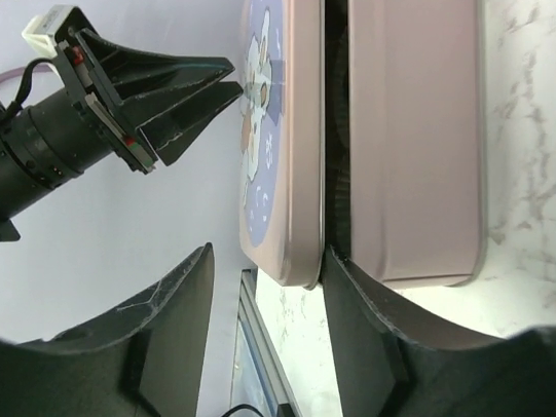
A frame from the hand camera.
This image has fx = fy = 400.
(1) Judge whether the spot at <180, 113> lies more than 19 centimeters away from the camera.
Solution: Yes
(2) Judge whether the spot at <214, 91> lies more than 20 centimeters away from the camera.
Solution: Yes
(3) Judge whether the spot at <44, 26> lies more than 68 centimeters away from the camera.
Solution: No
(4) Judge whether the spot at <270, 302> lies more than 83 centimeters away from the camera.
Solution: No
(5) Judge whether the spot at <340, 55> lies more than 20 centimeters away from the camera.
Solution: No
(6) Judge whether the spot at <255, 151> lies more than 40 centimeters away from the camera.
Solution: No
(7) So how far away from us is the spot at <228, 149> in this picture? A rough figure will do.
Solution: ~50 centimeters
